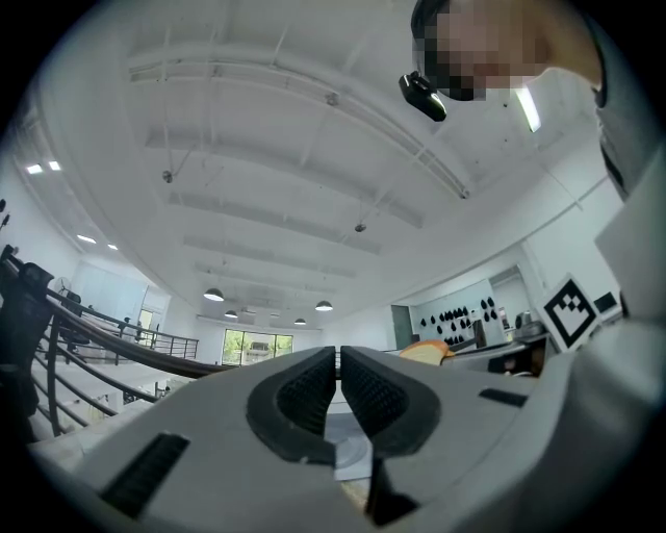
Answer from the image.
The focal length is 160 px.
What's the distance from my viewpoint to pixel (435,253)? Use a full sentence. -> Seen from the camera, pixel (435,253) lies at a depth of 3262 millimeters.
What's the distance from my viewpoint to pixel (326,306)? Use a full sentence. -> Seen from the camera, pixel (326,306) lies at a depth of 4719 millimeters.
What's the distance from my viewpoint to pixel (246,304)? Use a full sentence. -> Seen from the camera, pixel (246,304) lies at a depth of 6182 millimeters.
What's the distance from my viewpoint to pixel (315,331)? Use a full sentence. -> Seen from the camera, pixel (315,331) lies at a depth of 7167 millimeters.
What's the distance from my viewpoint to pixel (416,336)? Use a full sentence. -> Seen from the camera, pixel (416,336) lies at a depth of 3295 millimeters.
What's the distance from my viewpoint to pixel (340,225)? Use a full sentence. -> Seen from the camera, pixel (340,225) lies at a depth of 3595 millimeters.
